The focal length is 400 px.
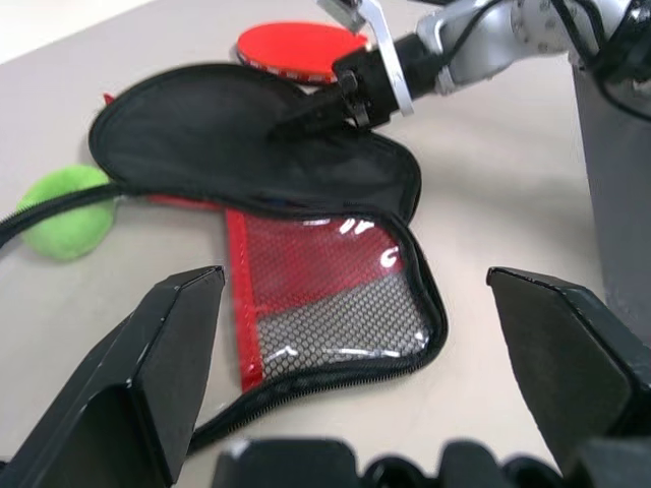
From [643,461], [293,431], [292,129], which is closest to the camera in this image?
[643,461]

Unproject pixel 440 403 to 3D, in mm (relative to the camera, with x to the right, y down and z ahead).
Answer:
(58, 79, 200)

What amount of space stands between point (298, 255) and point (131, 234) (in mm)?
112

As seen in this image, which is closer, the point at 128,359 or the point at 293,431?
the point at 128,359

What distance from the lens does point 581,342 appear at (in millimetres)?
69

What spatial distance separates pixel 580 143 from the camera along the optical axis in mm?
375

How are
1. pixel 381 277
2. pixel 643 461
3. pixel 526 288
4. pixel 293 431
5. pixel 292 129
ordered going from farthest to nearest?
pixel 292 129 > pixel 381 277 > pixel 293 431 > pixel 526 288 > pixel 643 461

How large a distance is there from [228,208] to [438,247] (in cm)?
14.8

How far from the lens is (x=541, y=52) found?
0.28 m

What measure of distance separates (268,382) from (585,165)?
1.115ft

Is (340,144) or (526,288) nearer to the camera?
(526,288)

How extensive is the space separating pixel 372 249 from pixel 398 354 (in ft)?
0.24

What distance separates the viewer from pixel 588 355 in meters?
0.07

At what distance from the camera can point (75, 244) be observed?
250 millimetres

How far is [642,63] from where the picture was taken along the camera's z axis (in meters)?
0.26

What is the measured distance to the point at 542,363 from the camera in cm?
8.0

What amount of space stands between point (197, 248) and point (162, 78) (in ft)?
0.72

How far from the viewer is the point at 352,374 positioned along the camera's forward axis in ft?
0.67

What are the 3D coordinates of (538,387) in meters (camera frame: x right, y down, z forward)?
(0.044, 0.029, 0.081)

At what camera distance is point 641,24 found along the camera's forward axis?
0.804ft

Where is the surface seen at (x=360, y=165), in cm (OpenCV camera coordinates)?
(2.9, -6.7, 32.8)

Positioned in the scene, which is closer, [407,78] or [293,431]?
[293,431]

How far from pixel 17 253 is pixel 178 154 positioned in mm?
130
